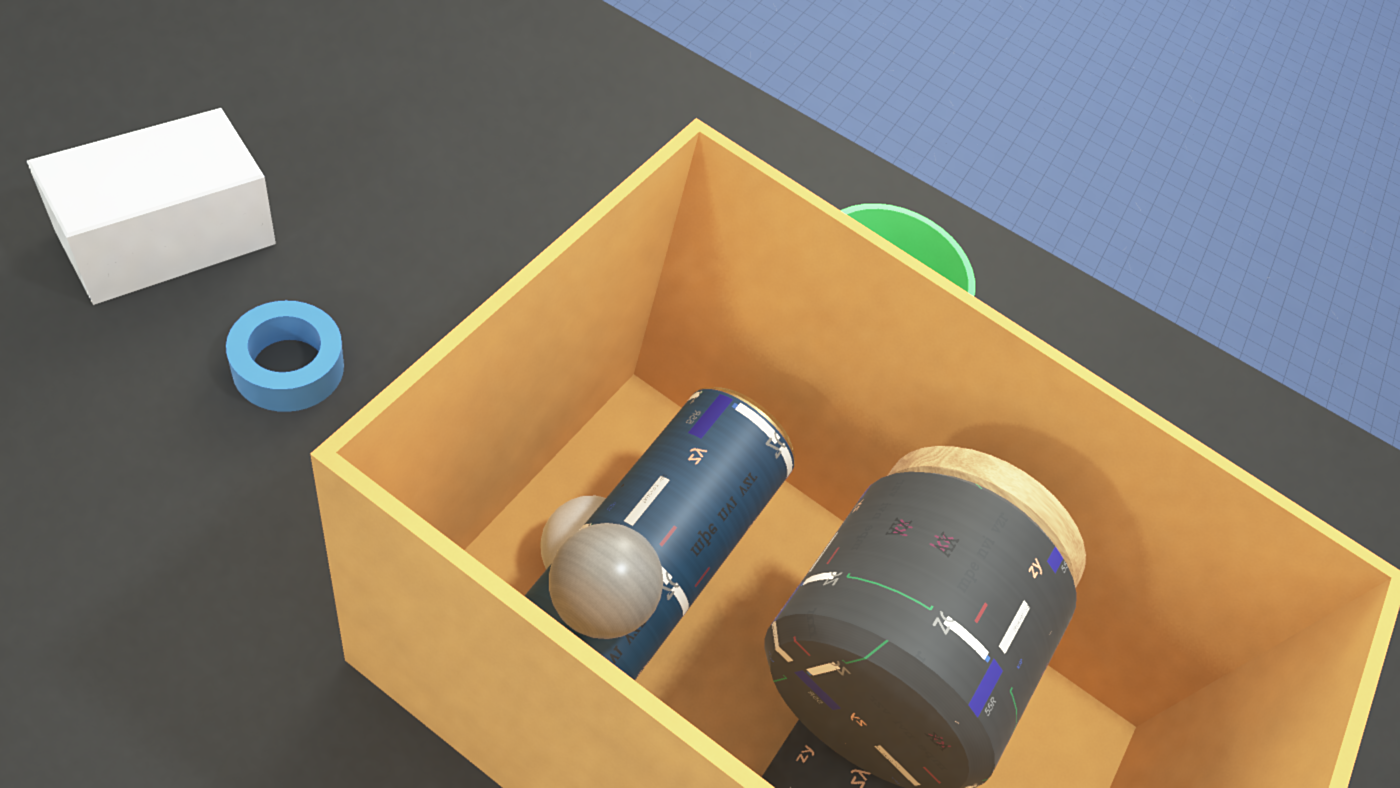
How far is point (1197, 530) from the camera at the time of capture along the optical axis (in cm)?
41.4

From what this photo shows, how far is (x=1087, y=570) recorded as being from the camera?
18.24 inches

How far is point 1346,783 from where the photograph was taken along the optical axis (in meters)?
0.33

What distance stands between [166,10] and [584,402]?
36.1cm

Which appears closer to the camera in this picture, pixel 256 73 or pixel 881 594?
pixel 881 594

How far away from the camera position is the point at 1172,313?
62.93 inches

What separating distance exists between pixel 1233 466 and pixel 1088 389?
2.18 inches

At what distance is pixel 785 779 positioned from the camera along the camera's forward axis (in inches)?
16.17

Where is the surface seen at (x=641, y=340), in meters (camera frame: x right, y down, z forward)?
(-0.028, -0.026, 0.539)

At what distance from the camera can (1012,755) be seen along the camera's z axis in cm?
49.4

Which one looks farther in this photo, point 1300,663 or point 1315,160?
point 1315,160

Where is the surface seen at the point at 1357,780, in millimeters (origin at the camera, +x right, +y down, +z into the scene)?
(309, 182, 525)

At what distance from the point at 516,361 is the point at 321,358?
0.498ft

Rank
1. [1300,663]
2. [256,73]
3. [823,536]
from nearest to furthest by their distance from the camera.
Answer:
[1300,663]
[823,536]
[256,73]

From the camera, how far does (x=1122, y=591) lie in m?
0.46

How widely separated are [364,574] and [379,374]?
0.19 metres

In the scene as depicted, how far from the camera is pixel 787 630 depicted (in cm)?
36.9
